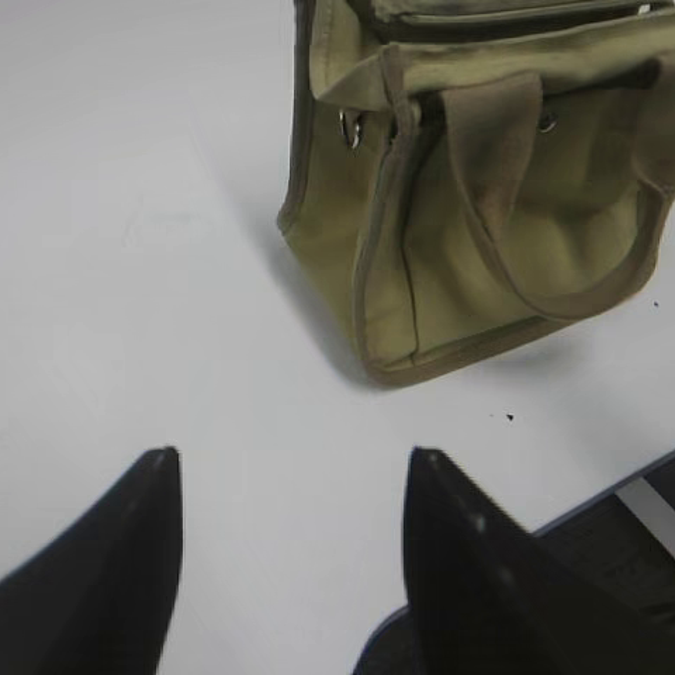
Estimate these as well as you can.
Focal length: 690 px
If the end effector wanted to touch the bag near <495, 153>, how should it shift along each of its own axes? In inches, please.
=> 3.4 in to the right, 1.4 in up, 7.7 in forward
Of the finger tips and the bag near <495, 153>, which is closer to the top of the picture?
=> the bag near <495, 153>
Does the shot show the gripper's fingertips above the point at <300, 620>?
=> yes
